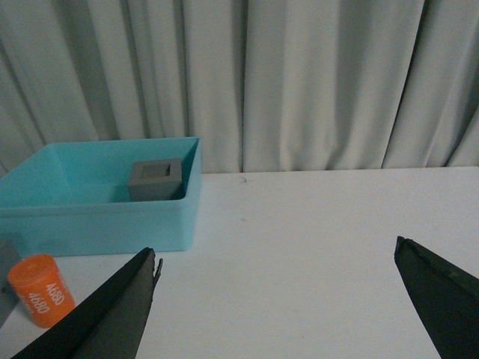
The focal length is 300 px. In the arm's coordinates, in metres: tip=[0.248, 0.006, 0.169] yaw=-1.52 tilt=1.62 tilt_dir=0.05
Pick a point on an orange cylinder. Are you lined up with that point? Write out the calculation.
Orange cylinder: at (35, 278)
Spot straight below the gripper: below the picture
Gap right in the picture ≈ -0.243 m
Gap up in the picture ≈ 0.163 m
Picture right, in the arm's axes = (cos(yaw), sin(yaw)) = (cos(-1.52), sin(-1.52)) = (0.051, -0.999)
Picture up, in the arm's axes = (-sin(yaw), cos(yaw)) = (0.999, 0.051)
Move = gap right × picture right + gap up × picture up = -0.243 × (0.051, -0.999) + 0.163 × (0.999, 0.051) = (0.150, 0.251) m
New position = tip + move = (0.248, 0.006) + (0.150, 0.251) = (0.398, 0.257) m
Length of the move = √(0.150² + 0.251²) = 0.292 m
Lined up (within 0.02 m)? 0.292 ≥ 0.02, so no
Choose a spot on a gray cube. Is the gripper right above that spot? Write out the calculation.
Gray cube: at (155, 179)
Spot straight below the gripper: below the picture
Gap right in the picture ≈ -0.158 m
Gap up in the picture ≈ 0.369 m
Picture right, in the arm's axes = (cos(yaw), sin(yaw)) = (cos(-1.52), sin(-1.52)) = (0.051, -0.999)
Picture up, in the arm's axes = (-sin(yaw), cos(yaw)) = (0.999, 0.051)
Move = gap right × picture right + gap up × picture up = -0.158 × (0.051, -0.999) + 0.369 × (0.999, 0.051) = (0.361, 0.177) m
New position = tip + move = (0.248, 0.006) + (0.361, 0.177) = (0.609, 0.183) m
Length of the move = √(0.361² + 0.177²) = 0.402 m
Lined up (within 0.02 m)? 0.402 ≥ 0.02, so no
